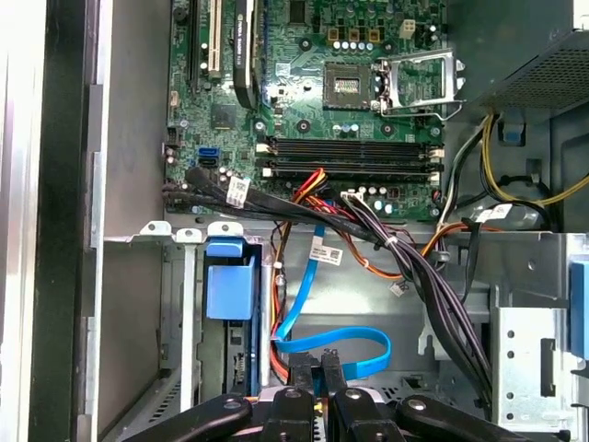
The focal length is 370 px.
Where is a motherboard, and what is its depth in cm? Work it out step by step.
Pixel: (281, 82)
Endpoints: (169, 109), (432, 111)
Apparent size = sqrt((432 - 169)^2 + (111 - 109)^2) = 263 px
Actual size: about 23.1 cm
Distance = focal length * actual size / apparent size = 370 * 23.1 / 263 = 32.5 cm
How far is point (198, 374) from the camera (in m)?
0.183
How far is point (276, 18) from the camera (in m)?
0.325
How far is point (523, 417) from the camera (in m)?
0.177
